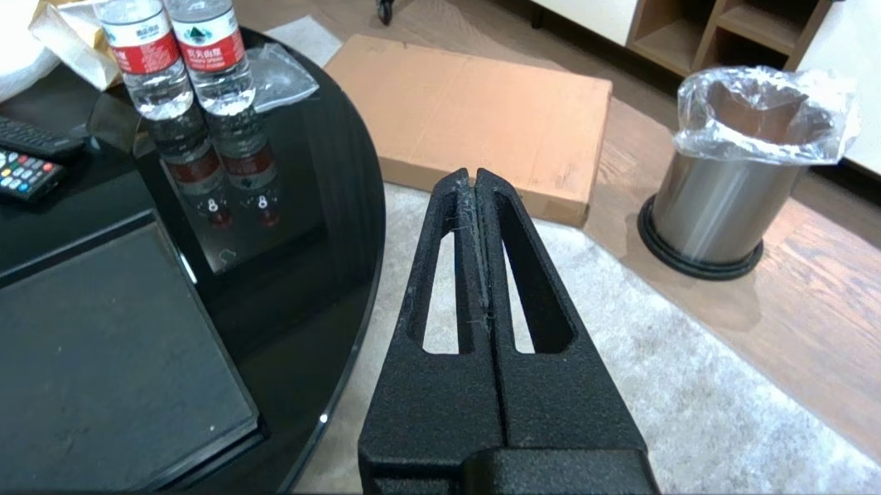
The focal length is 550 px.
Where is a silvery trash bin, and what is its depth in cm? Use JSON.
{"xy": [769, 124], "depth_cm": 93.4}
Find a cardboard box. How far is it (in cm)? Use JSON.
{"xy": [460, 110], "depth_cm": 127.4}
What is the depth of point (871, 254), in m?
1.055
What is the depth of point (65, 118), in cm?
63.9
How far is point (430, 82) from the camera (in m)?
1.358
